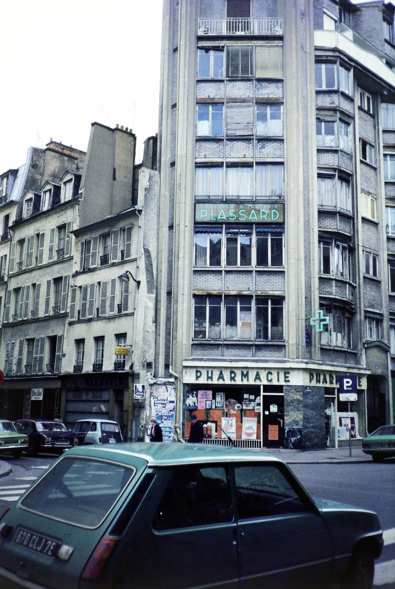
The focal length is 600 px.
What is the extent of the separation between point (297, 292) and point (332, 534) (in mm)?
23496

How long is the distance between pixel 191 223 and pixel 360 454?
42.8 ft

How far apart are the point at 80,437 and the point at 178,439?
6511 mm

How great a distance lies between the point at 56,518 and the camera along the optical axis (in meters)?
4.04

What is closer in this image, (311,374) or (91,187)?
(311,374)

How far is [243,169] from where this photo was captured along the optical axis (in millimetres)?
29625

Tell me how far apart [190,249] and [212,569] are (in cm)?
2527

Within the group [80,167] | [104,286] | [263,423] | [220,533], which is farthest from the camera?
[80,167]

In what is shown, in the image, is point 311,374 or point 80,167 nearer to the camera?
point 311,374

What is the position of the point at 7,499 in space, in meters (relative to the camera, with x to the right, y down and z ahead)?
(-3.41, 3.69, 10.71)

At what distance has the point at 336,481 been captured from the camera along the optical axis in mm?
14180

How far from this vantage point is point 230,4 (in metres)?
31.7

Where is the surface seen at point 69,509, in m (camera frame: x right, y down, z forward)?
(-0.88, 1.47, 4.08)

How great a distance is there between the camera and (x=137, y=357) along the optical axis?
95.0ft

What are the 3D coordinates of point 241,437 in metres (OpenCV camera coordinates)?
(2.01, 6.48, 27.08)

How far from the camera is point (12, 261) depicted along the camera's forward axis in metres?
41.0

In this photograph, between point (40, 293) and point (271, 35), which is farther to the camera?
point (40, 293)

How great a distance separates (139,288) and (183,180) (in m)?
5.78

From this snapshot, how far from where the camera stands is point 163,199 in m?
30.5

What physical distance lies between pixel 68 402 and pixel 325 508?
2914 cm

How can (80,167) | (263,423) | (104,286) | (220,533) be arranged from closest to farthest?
(220,533)
(263,423)
(104,286)
(80,167)

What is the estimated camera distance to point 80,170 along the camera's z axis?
43.1 meters

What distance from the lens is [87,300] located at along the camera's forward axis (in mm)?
33062
